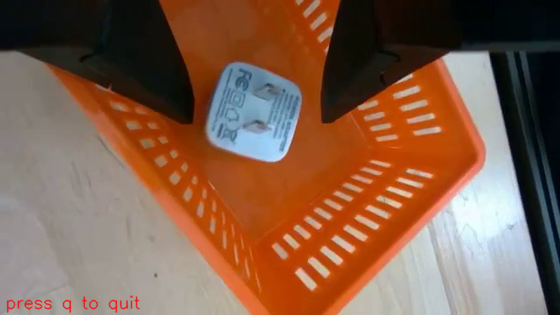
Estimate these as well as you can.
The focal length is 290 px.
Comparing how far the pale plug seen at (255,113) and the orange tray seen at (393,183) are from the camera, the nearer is the pale plug.
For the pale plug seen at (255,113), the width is 0.032 m.
